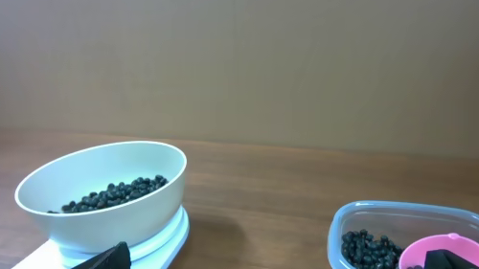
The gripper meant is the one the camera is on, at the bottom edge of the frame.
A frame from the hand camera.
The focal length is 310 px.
<question>fingertips to the scale near column 165, row 240, forward component along the gripper's pointing direction only?</question>
<answer>Around 194 mm to go.</answer>
<question>How far the fingers are from the bowl near column 112, row 217?</question>
<answer>Distance is 240 mm.</answer>
<question>Find: distance between gripper tips and the tub near column 360, row 217.</question>
<answer>249 mm from the fingertips.</answer>
<question>how far is the scale near column 165, row 240 off the gripper centerline, left or right?</question>
<answer>Best guess: 128 mm left.</answer>
